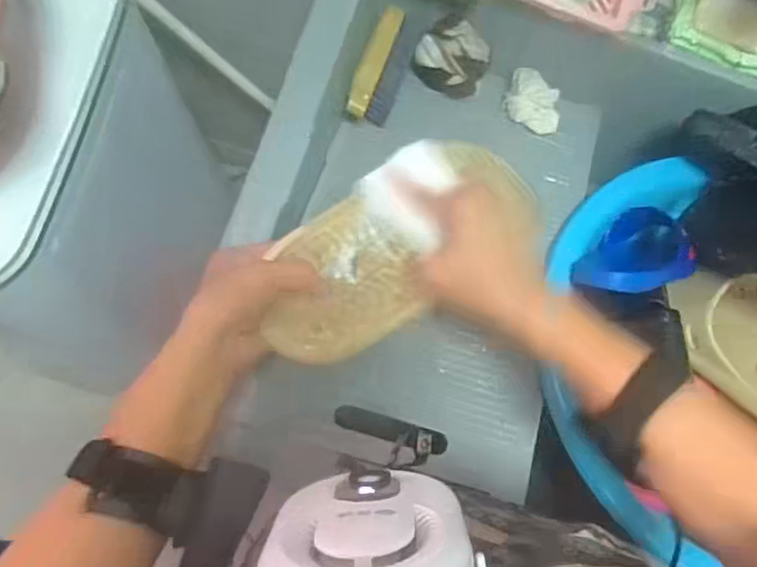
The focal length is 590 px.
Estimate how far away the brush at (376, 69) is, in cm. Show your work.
Edges: (393, 5), (355, 120)
Actual size across the view ≈ 11.9 cm
Size in the image = √((393 − 355)² + (120 − 5)²) = 121 px
Depth = focal length × actual size ÷ size in the image = 590 × 11.9 ÷ 121 = 58.0 cm
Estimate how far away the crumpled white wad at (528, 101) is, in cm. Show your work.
Edges: (531, 68), (531, 132)
Actual size across the view ≈ 6.8 cm
Size in the image = 132 − 68 = 64 px
Depth = focal length × actual size ÷ size in the image = 590 × 6.8 ÷ 64 = 62.7 cm
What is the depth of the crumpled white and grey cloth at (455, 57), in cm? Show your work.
Edges: (468, 19), (431, 89)
Actual size across the view ≈ 8.0 cm
Size in the image = √((468 − 431)² + (89 − 19)²) = 79 px
Depth = focal length × actual size ÷ size in the image = 590 × 8.0 ÷ 79 = 59.7 cm
